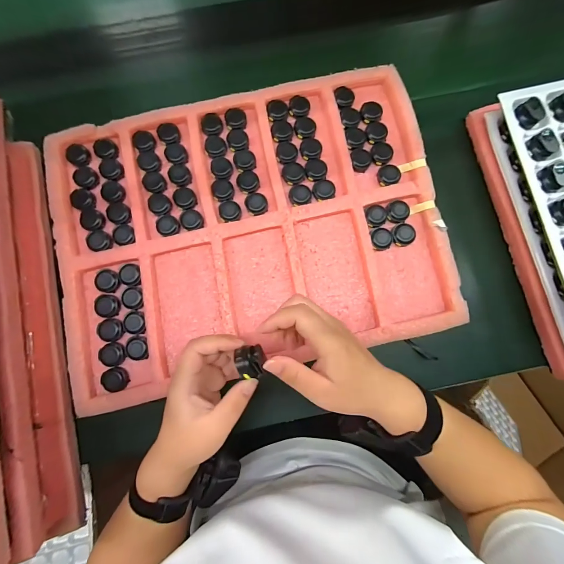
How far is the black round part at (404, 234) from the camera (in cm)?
40.5
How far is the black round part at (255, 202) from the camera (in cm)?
40.9
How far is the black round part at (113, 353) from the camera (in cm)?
38.3
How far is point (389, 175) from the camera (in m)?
0.408
